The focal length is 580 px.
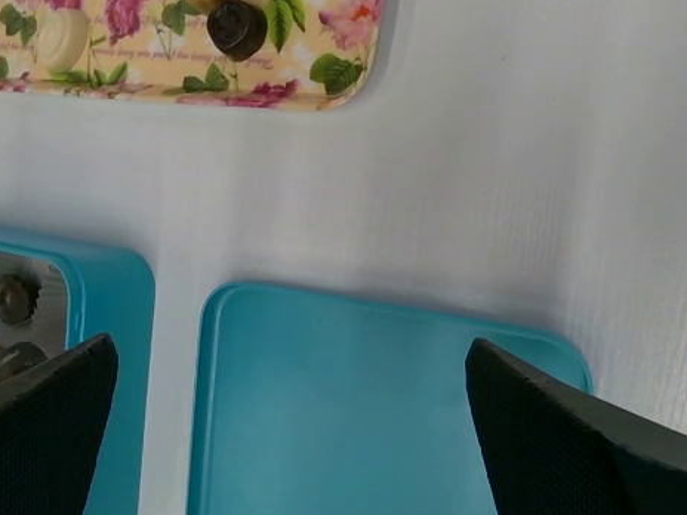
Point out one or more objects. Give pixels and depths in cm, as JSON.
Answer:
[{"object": "teal lid", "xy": [372, 444], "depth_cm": 27.4}]

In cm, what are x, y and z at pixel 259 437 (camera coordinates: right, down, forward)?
(-4.4, 9.4, 29.8)

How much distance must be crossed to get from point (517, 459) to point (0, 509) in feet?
0.31

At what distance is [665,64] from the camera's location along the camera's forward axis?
226mm

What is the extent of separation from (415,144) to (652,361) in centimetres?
13.0

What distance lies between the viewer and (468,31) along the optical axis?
253mm

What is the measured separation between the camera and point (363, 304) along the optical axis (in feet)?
0.89

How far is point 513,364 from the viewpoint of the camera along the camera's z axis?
4.96 inches

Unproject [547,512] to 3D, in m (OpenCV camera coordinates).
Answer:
(0.036, 0.046, 0.104)

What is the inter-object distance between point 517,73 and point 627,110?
44mm

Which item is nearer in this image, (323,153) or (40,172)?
(323,153)

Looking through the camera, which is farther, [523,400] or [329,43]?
[329,43]

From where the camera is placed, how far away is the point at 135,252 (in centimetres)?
32.5

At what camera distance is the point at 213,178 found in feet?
1.00

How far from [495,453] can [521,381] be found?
2.3cm

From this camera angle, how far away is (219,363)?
30.6cm

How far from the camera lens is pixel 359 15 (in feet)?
0.88

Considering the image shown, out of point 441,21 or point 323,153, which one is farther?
point 323,153
